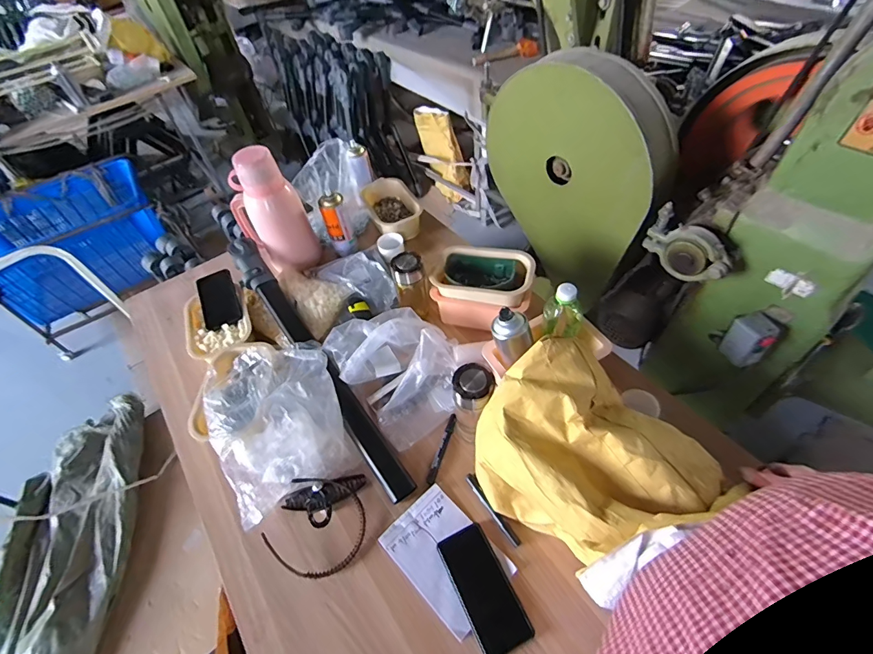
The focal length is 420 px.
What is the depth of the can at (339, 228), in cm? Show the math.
Edge pixels: (327, 194), (348, 255)
Actual size parallel to the image plane ≈ 16.3 cm
Apparent size = √((348 - 327)² + (255 - 194)²) = 65 px
Distance = focal length × actual size / apparent size = 420 × 16.3 / 65 = 105.3 cm
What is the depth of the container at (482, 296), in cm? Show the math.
Edge pixels: (429, 277), (536, 277)
Actual size parallel to the image plane ≈ 22.9 cm
Apparent size = 536 - 429 = 107 px
Distance = focal length × actual size / apparent size = 420 × 22.9 / 107 = 89.9 cm
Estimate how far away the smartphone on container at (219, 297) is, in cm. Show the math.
Edge pixels: (218, 271), (229, 325)
Actual size parallel to the image plane ≈ 12.3 cm
Apparent size = √((229 - 218)² + (325 - 271)²) = 55 px
Distance = focal length × actual size / apparent size = 420 × 12.3 / 55 = 93.9 cm
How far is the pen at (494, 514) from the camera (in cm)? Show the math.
Edge pixels: (467, 474), (518, 546)
Actual size parallel to the image plane ≈ 14.3 cm
Apparent size = √((518 - 467)² + (546 - 474)²) = 88 px
Distance = focal length × actual size / apparent size = 420 × 14.3 / 88 = 68.2 cm
